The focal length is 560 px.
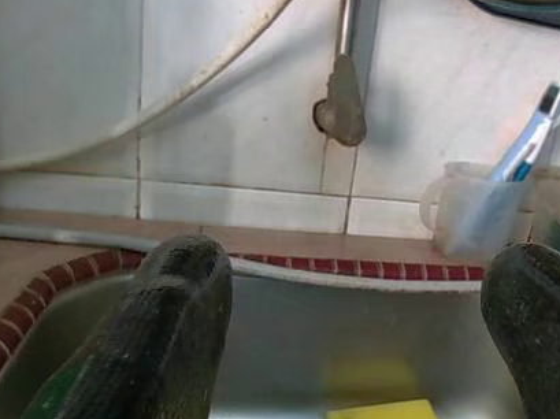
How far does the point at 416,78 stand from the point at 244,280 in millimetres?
232

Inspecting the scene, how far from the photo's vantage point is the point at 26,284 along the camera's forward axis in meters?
0.374

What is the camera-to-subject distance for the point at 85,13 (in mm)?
449

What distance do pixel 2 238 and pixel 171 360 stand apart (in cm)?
40.9

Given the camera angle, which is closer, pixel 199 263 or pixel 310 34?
pixel 199 263

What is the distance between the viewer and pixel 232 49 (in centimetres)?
43.0

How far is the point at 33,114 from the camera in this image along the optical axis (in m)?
0.467

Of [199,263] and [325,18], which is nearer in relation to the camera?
[199,263]

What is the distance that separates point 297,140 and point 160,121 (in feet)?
0.388

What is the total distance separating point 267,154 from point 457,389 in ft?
0.894

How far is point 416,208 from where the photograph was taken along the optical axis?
0.518m

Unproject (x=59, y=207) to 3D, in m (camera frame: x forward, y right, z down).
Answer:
(0.493, -0.190, -0.002)

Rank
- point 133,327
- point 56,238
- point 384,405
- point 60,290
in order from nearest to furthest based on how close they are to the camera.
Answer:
point 133,327 < point 60,290 < point 56,238 < point 384,405

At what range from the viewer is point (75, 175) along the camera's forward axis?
487mm

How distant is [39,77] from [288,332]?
0.287 meters

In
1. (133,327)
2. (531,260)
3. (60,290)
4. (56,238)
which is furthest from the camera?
(56,238)

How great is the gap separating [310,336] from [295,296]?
4.0cm

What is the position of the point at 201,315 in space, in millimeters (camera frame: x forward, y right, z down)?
(83, -12, 16)

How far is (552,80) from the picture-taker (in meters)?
0.495

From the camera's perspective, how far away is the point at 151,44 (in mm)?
459

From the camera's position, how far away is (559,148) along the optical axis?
1.698ft

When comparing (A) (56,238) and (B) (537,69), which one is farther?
(B) (537,69)

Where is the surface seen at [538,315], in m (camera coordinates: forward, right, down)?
(0.082, 0.040, 0.016)
